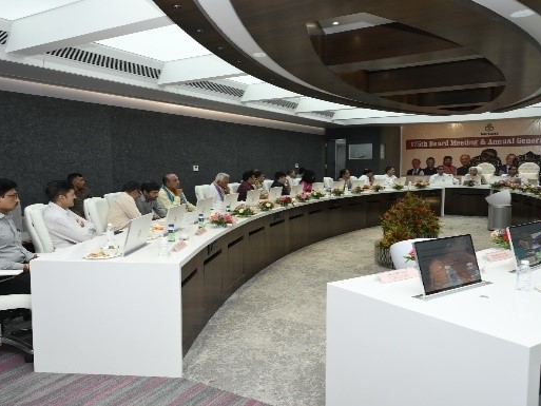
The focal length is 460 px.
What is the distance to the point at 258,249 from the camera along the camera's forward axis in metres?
6.05

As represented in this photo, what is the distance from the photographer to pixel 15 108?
6.78 m

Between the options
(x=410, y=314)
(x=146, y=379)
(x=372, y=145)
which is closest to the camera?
(x=410, y=314)

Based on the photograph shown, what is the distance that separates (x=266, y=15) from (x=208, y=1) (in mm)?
445

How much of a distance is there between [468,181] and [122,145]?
8716 mm

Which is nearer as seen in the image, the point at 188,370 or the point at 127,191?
the point at 188,370

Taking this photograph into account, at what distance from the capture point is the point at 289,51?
4592mm

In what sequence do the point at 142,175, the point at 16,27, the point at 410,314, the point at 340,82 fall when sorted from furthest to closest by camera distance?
the point at 142,175 > the point at 340,82 > the point at 16,27 > the point at 410,314

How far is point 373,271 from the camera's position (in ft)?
20.1

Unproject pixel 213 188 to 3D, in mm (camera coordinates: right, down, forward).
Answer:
(-913, -236, 7273)

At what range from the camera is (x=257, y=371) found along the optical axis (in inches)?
126

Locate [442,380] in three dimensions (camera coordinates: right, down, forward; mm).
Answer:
(724, 749, 1969)

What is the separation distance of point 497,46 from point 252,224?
3.25 meters

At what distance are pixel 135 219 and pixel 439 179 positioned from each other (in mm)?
10944

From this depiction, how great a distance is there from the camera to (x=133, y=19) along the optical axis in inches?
170

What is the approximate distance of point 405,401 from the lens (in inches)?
82.6

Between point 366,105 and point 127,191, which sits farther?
point 366,105

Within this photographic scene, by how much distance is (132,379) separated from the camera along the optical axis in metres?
3.10

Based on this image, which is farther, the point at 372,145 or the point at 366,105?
the point at 372,145

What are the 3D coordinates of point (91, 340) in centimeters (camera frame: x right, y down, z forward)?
(-126, 96, 316)

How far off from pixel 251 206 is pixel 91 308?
135 inches

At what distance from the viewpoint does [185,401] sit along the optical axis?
9.21ft

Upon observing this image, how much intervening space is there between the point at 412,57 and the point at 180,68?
12.5ft
